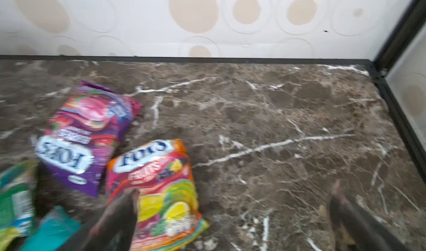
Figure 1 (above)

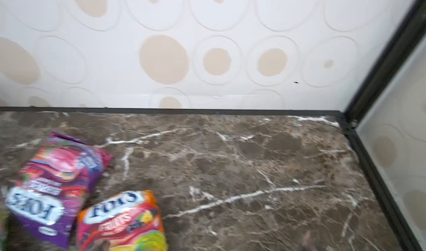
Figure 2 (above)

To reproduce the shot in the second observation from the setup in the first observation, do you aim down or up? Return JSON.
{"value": "up"}
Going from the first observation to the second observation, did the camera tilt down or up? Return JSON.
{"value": "up"}
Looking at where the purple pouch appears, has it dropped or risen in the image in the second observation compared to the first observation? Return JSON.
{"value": "dropped"}
